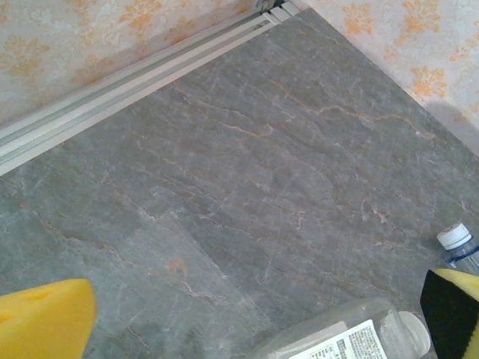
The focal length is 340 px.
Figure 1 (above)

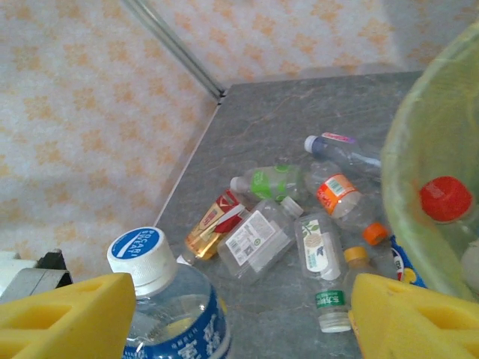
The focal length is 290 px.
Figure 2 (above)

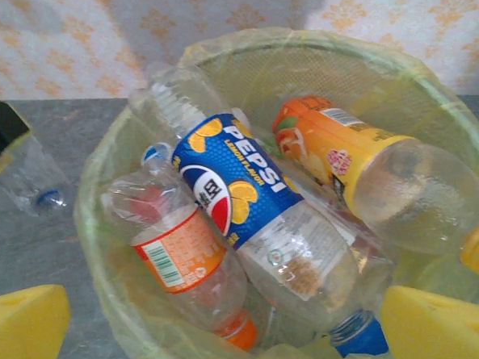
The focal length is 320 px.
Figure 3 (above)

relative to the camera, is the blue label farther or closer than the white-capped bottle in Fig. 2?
closer
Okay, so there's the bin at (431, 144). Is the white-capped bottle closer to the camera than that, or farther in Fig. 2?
farther
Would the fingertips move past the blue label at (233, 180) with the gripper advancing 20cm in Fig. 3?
Yep
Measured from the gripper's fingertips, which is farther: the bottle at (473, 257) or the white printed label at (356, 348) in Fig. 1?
bottle
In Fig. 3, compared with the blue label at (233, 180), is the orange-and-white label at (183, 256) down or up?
down
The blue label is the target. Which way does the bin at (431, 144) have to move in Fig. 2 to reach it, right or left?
left
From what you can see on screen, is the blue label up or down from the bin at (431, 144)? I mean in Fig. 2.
down
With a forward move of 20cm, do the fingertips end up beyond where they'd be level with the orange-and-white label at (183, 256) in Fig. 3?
Yep
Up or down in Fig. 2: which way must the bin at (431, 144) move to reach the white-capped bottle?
down
